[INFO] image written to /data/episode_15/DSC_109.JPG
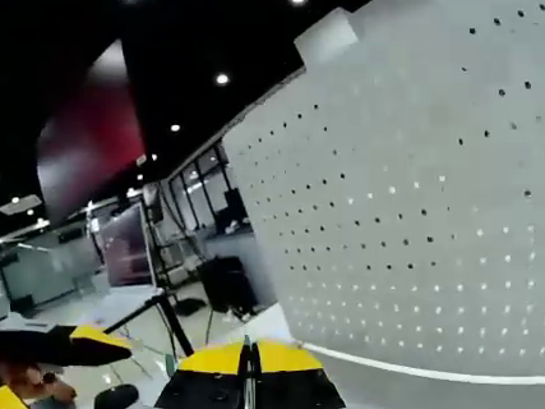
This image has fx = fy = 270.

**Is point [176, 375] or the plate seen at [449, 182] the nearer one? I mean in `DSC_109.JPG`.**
Looks like point [176, 375].

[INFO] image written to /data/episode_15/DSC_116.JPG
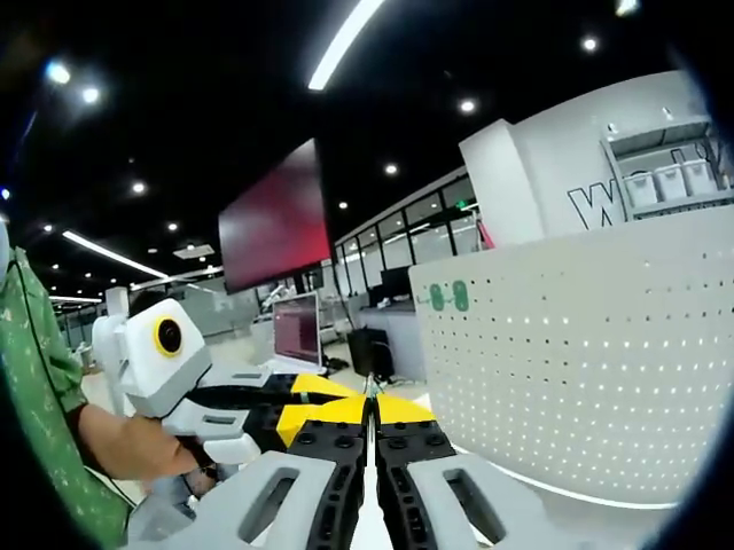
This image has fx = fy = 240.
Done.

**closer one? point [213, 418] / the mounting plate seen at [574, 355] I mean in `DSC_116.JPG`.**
That would be point [213, 418].

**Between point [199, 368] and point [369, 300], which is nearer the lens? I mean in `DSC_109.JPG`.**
Pretty sure it's point [199, 368].

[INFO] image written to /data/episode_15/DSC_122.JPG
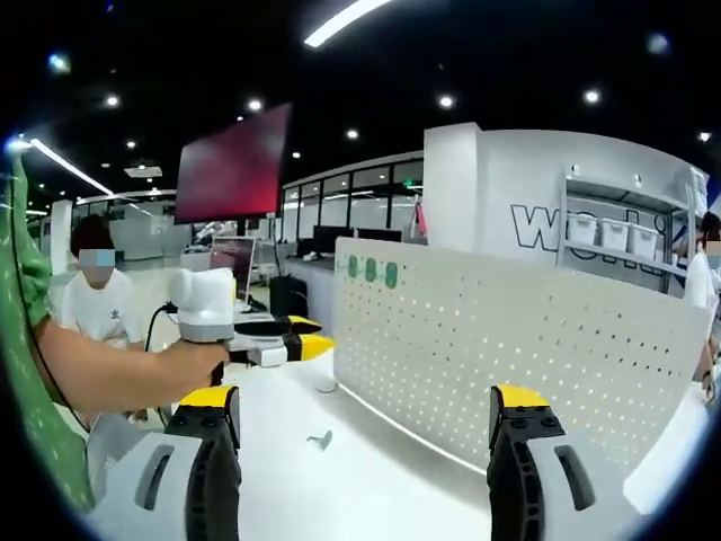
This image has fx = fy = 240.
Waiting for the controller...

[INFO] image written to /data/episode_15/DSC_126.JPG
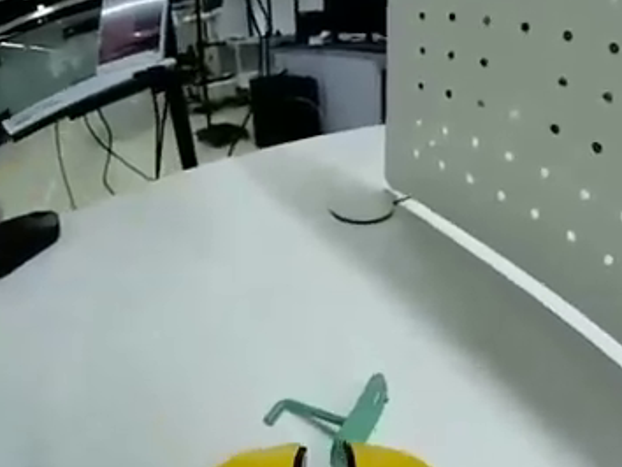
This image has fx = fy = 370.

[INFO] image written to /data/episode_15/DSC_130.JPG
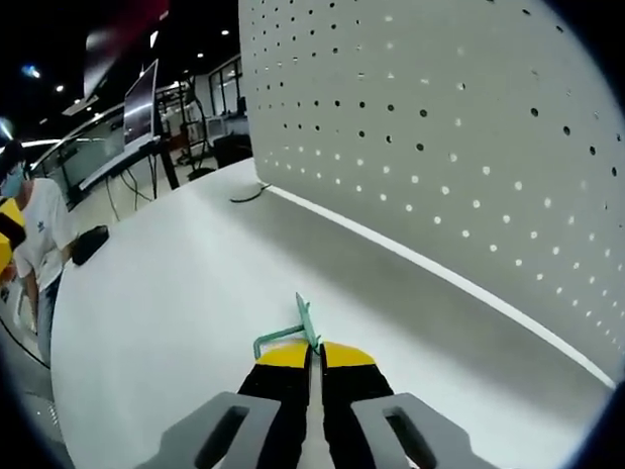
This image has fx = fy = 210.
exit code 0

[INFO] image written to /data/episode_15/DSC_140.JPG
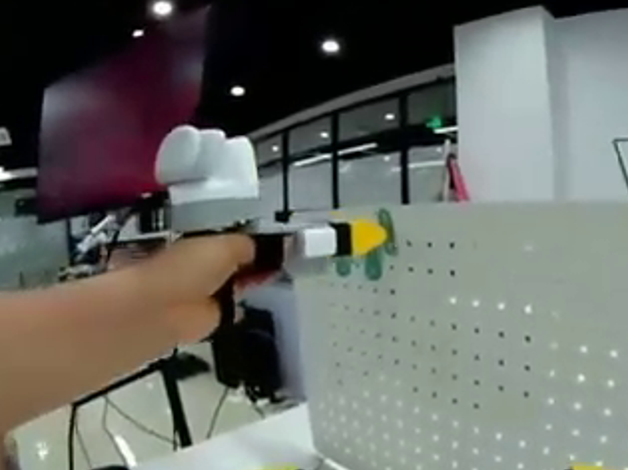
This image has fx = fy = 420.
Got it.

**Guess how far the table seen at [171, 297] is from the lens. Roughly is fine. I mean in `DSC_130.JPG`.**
Depth: 16 cm.

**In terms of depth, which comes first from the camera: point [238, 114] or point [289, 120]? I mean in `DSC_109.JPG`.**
Point [289, 120] is in front.

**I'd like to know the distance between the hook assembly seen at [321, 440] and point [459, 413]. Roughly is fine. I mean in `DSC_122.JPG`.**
It's about 26 cm.

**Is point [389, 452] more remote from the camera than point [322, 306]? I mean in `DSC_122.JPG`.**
Nope

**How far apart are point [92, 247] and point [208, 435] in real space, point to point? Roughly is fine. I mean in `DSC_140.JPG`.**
Estimated: 303 cm.

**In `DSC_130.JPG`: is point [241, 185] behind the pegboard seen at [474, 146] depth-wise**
Yep

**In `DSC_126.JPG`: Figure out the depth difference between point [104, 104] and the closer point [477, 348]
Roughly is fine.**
Just about 28 cm.

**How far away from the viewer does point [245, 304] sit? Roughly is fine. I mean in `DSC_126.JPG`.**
21 cm.

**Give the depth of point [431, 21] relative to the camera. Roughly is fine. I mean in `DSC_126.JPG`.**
About 20 cm.

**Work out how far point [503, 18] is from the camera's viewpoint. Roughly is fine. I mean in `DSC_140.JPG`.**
Point [503, 18] sits about 246 cm away.

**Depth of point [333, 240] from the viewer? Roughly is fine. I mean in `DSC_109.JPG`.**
Close to 31 cm.

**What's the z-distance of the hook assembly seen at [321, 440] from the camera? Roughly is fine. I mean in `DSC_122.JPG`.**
It's about 38 cm away.

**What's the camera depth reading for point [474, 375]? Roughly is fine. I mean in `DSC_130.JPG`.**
Maybe 9 cm.

